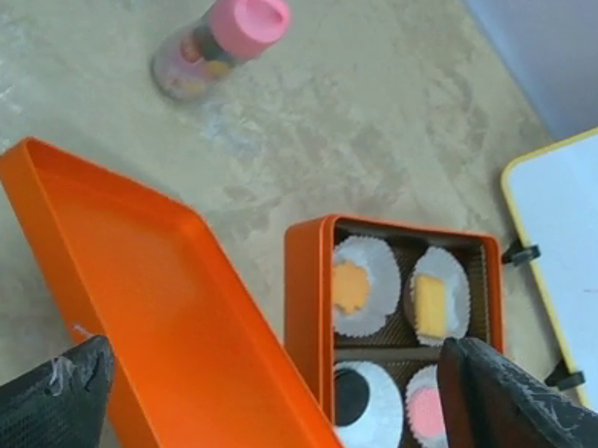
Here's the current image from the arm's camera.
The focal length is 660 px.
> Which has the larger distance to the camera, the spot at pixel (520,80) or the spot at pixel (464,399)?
the spot at pixel (520,80)
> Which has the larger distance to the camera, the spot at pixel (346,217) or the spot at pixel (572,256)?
the spot at pixel (572,256)
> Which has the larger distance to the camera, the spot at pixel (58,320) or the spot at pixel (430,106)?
the spot at pixel (430,106)
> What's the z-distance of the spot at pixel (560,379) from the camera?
68.9 centimetres
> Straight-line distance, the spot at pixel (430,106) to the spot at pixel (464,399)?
56.1 centimetres
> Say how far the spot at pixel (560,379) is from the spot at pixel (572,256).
13.5 centimetres
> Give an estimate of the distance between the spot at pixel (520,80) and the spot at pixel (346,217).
37.7 centimetres
